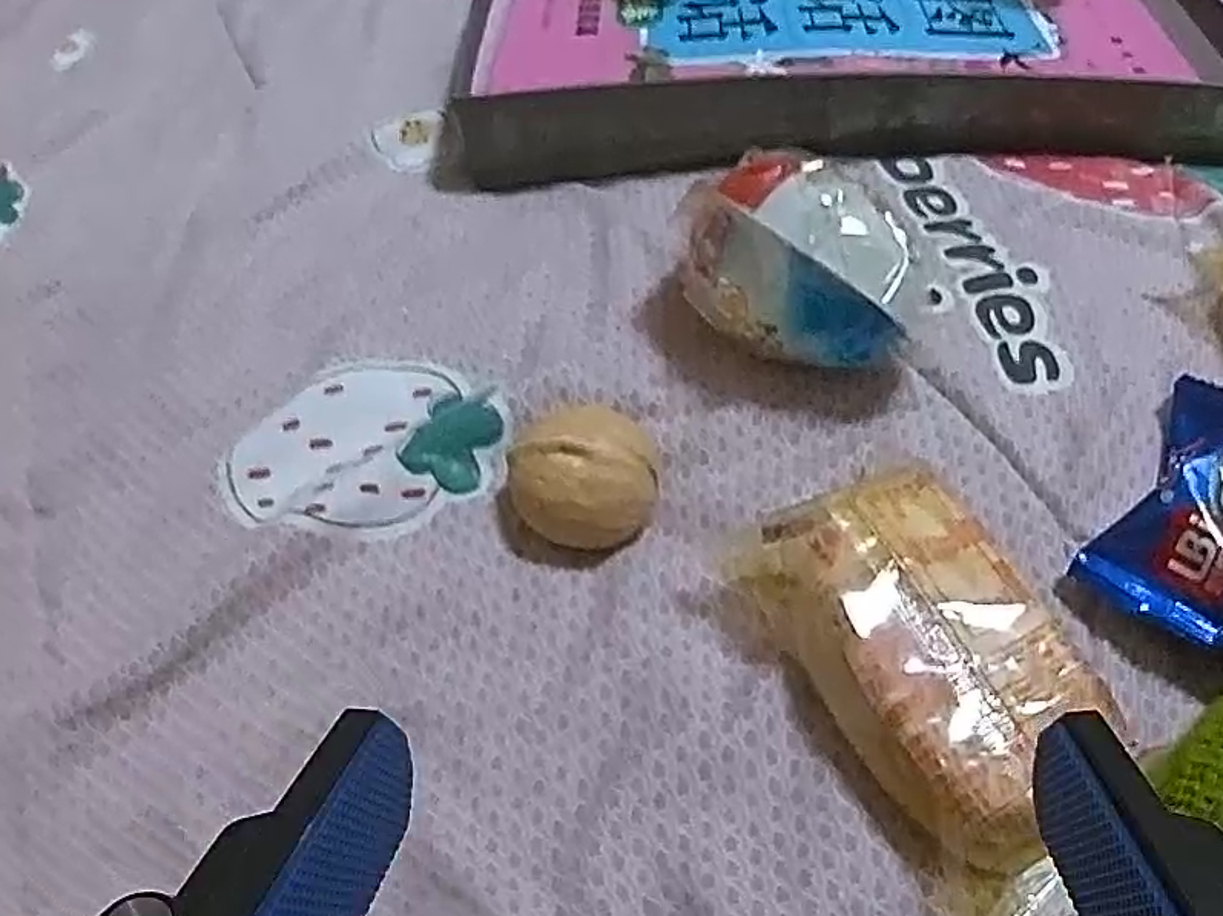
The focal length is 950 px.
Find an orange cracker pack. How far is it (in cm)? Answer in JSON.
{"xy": [924, 646], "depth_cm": 17.0}
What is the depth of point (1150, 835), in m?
0.087
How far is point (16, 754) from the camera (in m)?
0.174
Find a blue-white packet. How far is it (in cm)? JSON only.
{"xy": [801, 281], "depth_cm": 21.7}
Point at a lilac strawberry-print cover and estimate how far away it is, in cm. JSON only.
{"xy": [134, 278], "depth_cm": 27.3}
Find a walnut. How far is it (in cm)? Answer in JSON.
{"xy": [582, 477], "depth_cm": 20.8}
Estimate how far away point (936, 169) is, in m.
0.308
